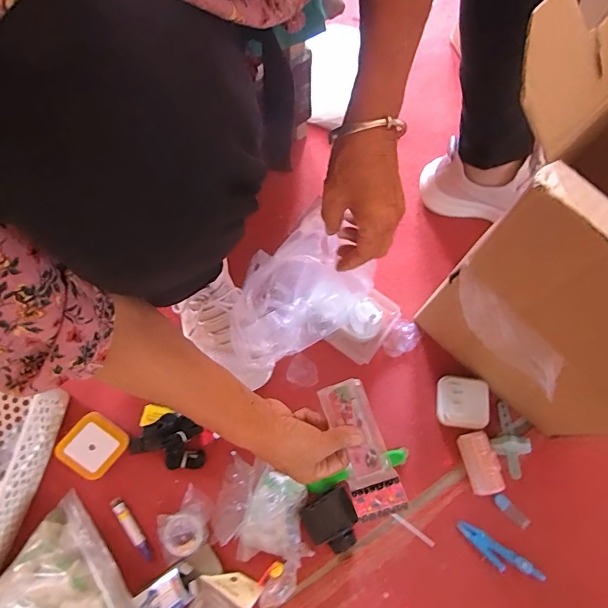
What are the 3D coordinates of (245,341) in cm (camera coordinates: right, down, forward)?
(-6.5, 4.2, 45.5)

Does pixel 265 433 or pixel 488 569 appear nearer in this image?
pixel 265 433

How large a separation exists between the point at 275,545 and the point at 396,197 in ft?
1.344

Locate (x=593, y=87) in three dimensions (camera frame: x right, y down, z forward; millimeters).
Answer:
(160, -119, 227)

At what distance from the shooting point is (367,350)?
55.5 cm

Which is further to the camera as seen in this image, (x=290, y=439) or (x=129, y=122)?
(x=129, y=122)

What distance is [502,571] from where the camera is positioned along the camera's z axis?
0.492 m

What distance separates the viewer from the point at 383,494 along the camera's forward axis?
39.3cm

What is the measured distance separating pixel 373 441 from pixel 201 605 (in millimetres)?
286

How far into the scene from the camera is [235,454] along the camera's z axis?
20.44 inches

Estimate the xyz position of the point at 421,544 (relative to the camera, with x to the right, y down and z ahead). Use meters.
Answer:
(0.144, 0.296, 0.505)

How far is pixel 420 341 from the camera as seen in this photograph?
1.924 ft

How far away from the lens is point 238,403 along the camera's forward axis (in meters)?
0.366

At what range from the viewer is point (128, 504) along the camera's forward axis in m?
0.504

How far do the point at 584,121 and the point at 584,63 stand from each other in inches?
1.16

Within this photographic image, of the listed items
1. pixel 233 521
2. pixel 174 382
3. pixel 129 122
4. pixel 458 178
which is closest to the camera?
pixel 174 382

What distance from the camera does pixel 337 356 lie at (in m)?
0.570

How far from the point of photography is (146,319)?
1.124 feet

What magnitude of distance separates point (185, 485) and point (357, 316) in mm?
303

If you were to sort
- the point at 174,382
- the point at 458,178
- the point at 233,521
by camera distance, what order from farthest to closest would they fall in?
the point at 458,178
the point at 233,521
the point at 174,382

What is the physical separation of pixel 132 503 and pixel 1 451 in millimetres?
184

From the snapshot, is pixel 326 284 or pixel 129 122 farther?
pixel 326 284

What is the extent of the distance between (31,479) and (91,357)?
0.326 m
